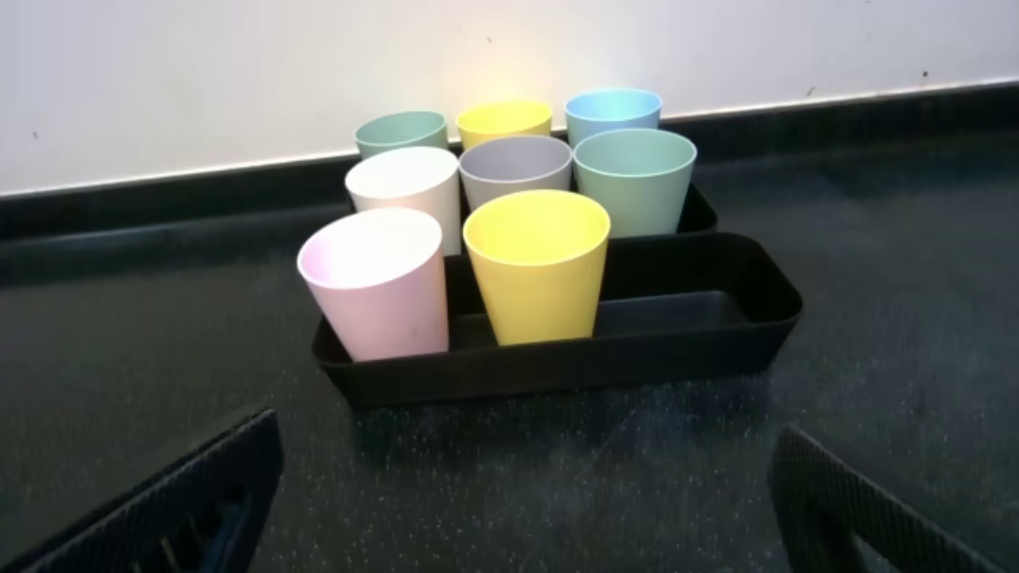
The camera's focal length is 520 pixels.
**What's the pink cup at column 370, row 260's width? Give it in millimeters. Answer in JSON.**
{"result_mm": 64}

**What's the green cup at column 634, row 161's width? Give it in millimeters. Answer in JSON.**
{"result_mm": 68}

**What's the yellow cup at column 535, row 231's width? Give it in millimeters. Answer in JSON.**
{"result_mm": 64}

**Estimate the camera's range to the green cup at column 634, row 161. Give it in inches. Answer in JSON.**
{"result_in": 14.5}

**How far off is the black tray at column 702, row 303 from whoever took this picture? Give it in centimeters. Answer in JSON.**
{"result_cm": 33.3}

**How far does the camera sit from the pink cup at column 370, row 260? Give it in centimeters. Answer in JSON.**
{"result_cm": 28.9}

